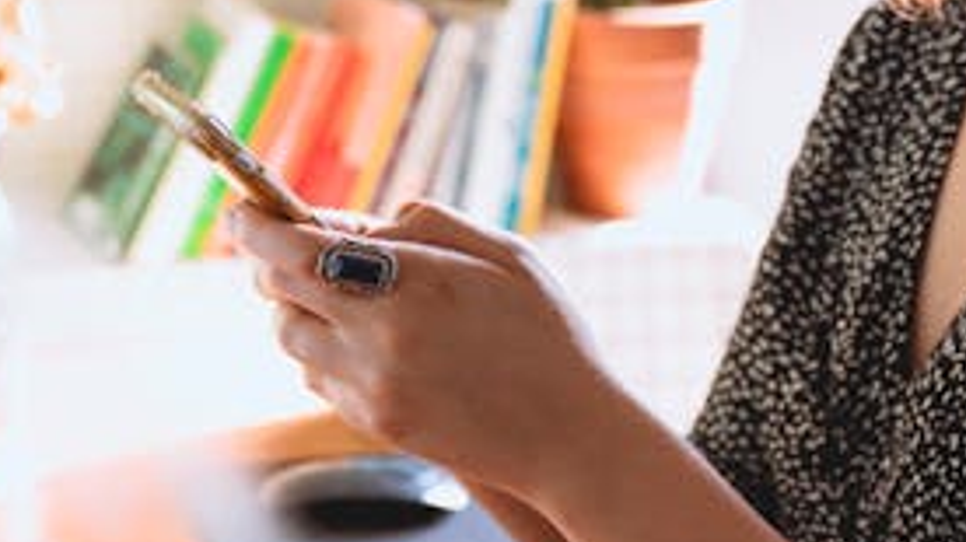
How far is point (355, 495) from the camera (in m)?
1.599
